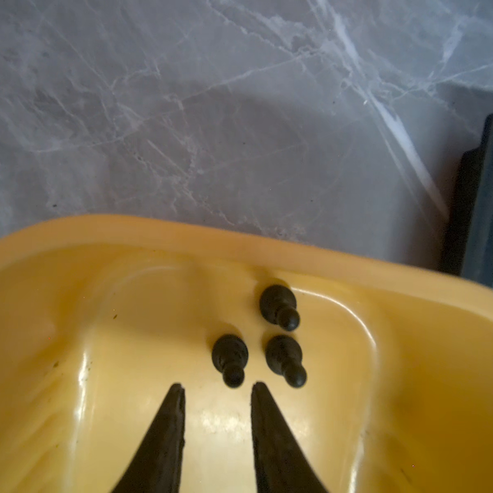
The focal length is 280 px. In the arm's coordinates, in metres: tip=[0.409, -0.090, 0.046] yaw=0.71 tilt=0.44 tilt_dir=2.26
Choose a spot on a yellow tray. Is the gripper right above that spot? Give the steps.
Yellow tray: at (133, 238)
Where the gripper would land: (217, 372)
Error right in the image ≈ -0.018 m
Error up in the image ≈ 0.053 m
Image right, in the arm's axes = (cos(yaw), sin(yaw)) = (cos(0.71), sin(0.71)) = (0.758, 0.652)
Image up, in the arm's axes = (-sin(yaw), cos(yaw)) = (-0.652, 0.758)
Move = error right × image right + error up × image up = -0.018 × (0.758, 0.652) + 0.053 × (-0.652, 0.758) = (-0.048, 0.028) m
New position = tip + move = (0.409, -0.090) + (-0.048, 0.028) = (0.361, -0.062) m
Length of the move = √((-0.048)² + 0.028²) = 0.056 m
Lined up (within 0.02 m)? 0.056 ≥ 0.02, so no
